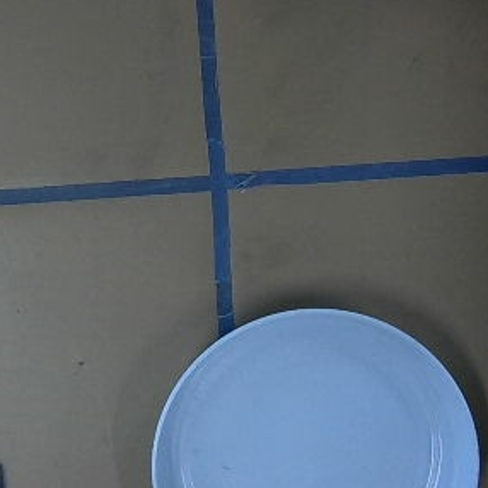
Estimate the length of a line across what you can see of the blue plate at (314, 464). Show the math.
Actual size ≈ 20.3 cm
Opposite edges: (152, 455), (478, 455)
Size in the image = 478 - 152 = 326 px
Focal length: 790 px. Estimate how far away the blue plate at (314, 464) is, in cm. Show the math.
Distance = focal length · actual size / size in the image = 790 · 20.3 / 326 = 49.2 cm
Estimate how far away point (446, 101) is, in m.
0.486
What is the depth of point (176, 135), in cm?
49.1
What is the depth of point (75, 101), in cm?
49.0
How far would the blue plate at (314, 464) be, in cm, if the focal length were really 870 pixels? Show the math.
Distance = focal length · actual size / size in the image = 870 · 20.3 / 326 = 54.2 cm
